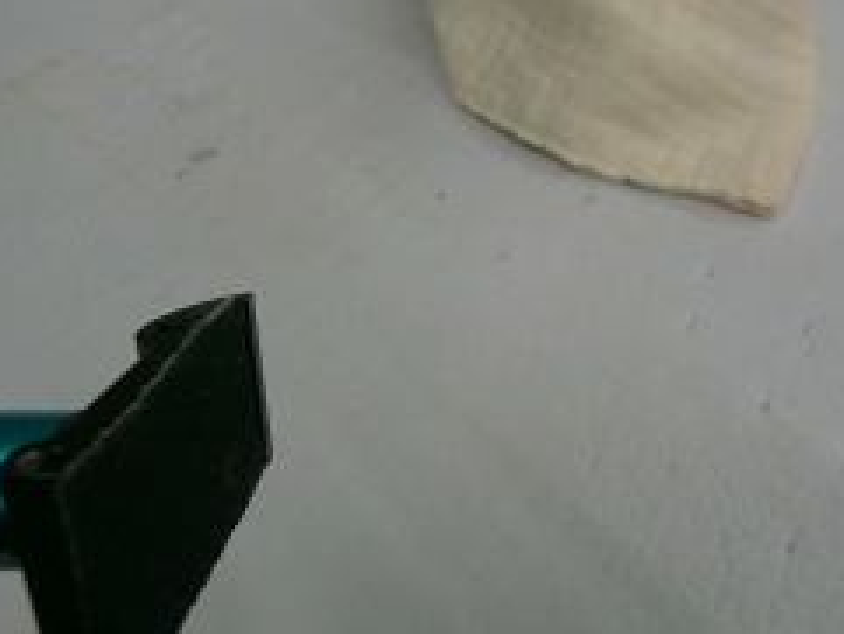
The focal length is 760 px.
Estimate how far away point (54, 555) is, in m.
0.061
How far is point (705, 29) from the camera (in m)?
0.239
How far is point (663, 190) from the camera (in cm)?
22.4
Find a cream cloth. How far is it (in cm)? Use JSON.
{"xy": [625, 19], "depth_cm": 22.7}
